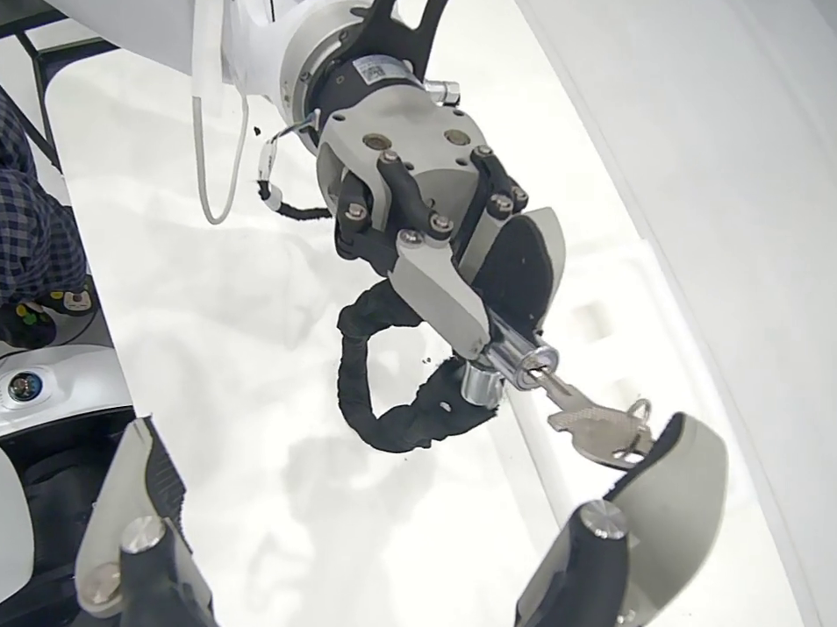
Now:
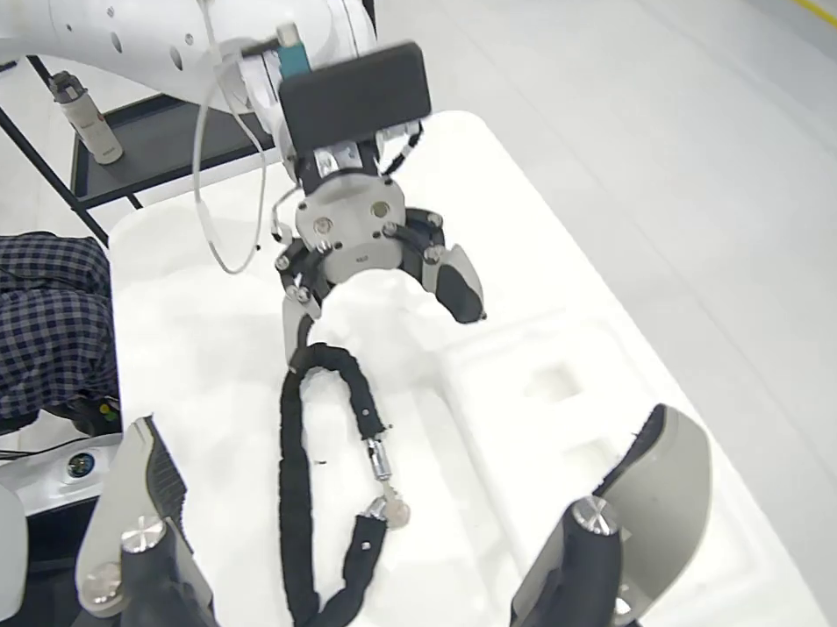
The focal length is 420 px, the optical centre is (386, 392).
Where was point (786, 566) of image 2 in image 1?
[748, 485]
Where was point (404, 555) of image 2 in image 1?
[448, 485]
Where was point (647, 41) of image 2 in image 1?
out of view
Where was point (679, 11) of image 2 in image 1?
out of view
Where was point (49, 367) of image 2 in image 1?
out of view
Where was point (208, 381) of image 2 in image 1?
[217, 303]
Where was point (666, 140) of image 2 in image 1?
[643, 40]
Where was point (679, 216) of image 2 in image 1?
[645, 128]
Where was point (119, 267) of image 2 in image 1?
[68, 143]
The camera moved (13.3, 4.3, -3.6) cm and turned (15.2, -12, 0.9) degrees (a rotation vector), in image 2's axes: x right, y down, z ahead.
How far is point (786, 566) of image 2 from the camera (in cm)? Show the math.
Match in image 1: (748, 485)
Lens distortion: too large to triangulate
Depth ≈ 35.0 cm
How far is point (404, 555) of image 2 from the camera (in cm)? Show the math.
Match in image 1: (448, 485)
Lens distortion: small
Corrected for the turn = (448, 485) rotated by (-15.2, 12, -0.9) degrees = (557, 621)
Disparity in x = 557 - 404 = 153 px
Pixels from centre = 557 - 386 = 171 px
Depth = (focal length * move right - pixels from centre * move ahead) / disparity = (420 * 13.3 - 171 * (-3.6)) / 153 = (5586 - (-615.6)) / 153 = 6201.6 / 153 = 40.5 cm
